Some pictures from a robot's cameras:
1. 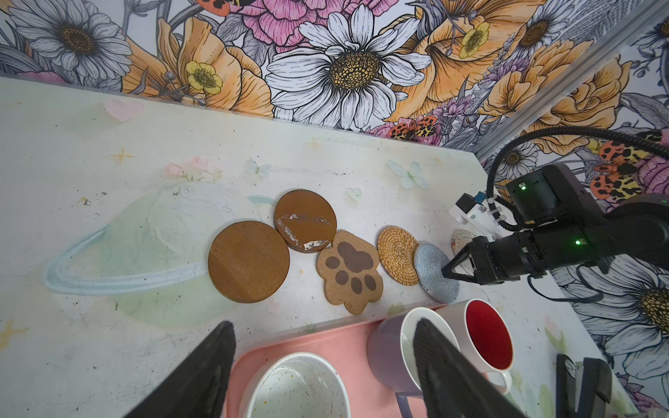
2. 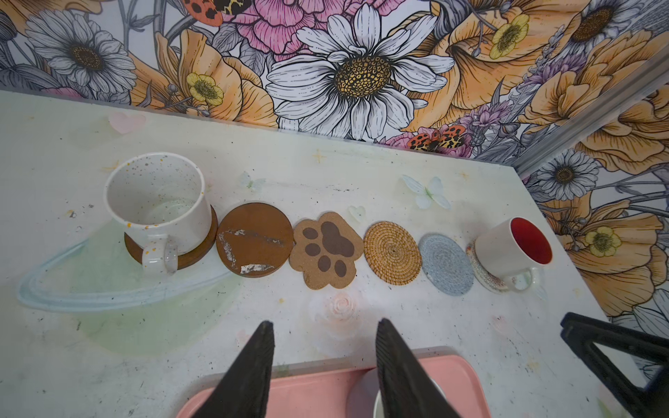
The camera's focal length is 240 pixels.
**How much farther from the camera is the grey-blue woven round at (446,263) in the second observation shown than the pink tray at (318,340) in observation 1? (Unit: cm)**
10.7 cm

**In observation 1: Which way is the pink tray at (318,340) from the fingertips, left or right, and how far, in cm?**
0.8 cm to the left

